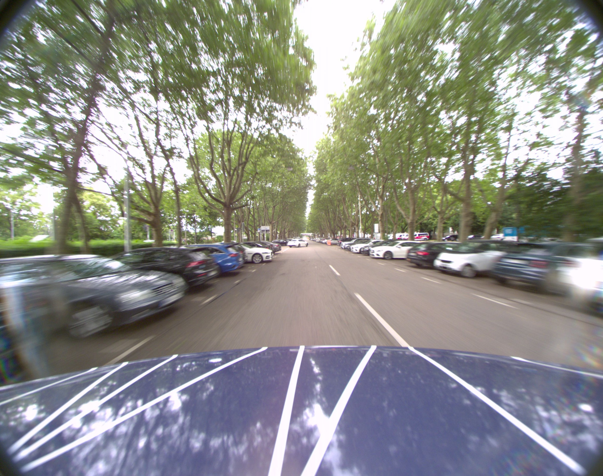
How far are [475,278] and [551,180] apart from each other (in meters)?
13.4

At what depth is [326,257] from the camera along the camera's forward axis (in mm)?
17366

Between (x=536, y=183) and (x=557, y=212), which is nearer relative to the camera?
(x=557, y=212)

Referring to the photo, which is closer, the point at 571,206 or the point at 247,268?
the point at 247,268

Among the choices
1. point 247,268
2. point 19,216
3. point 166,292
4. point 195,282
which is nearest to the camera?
point 166,292

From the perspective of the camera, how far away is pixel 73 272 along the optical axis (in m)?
4.30

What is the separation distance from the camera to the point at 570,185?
16.0 m

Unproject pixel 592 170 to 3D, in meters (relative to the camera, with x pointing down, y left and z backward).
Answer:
(-4.81, -20.08, -14.69)

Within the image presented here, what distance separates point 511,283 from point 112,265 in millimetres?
11903

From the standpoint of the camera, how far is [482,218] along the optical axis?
146ft

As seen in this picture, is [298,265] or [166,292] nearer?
[166,292]

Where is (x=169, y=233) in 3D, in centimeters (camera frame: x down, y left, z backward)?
(-116, 2346, -3745)

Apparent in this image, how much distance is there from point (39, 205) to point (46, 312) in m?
66.4

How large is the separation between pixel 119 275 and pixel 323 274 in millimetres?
7133

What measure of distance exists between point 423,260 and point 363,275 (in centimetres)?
348

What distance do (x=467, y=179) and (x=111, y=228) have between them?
58.5 metres

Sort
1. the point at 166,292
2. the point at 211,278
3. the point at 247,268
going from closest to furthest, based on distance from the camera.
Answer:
the point at 166,292 → the point at 211,278 → the point at 247,268

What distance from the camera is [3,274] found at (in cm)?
374

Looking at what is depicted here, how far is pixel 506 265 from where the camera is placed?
6.67m

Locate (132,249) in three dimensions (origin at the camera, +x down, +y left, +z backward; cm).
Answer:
(80, 1542, -1915)

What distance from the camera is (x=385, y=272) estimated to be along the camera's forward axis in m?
10.3

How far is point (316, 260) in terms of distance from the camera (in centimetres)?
1569

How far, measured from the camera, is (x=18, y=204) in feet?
140
